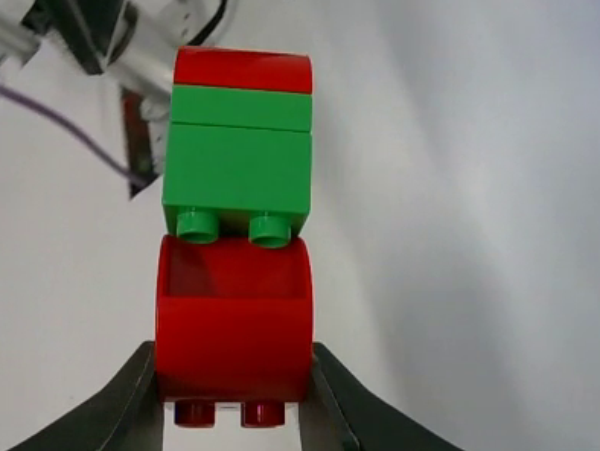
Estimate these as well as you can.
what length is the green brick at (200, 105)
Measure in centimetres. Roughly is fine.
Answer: Roughly 3 cm.
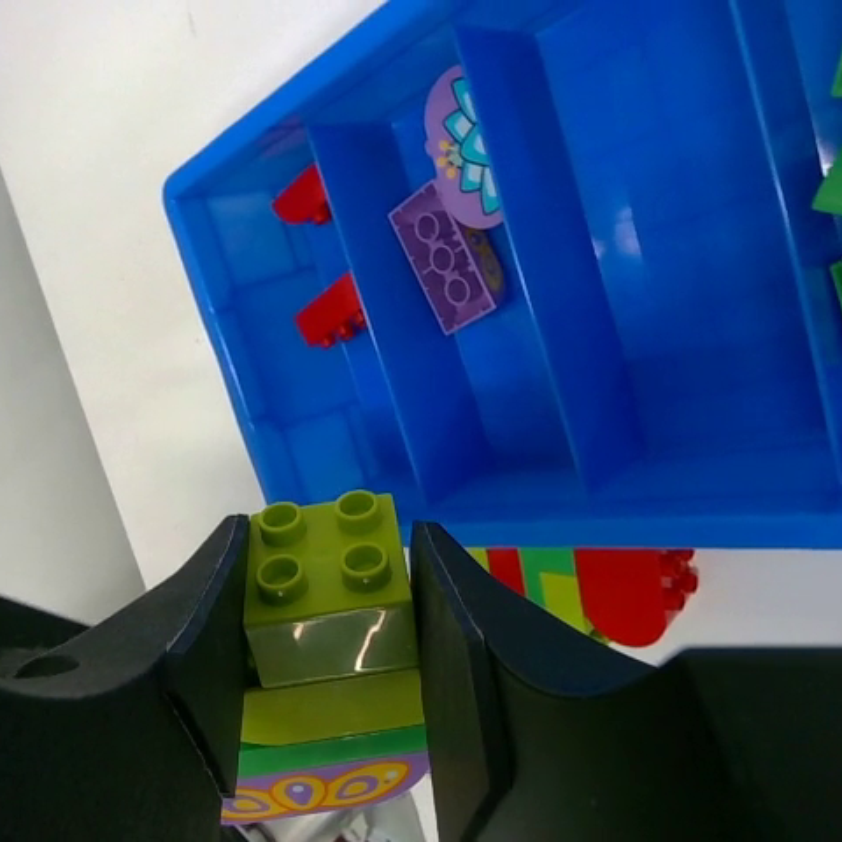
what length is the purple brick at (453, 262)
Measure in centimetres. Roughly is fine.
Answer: Roughly 6 cm.
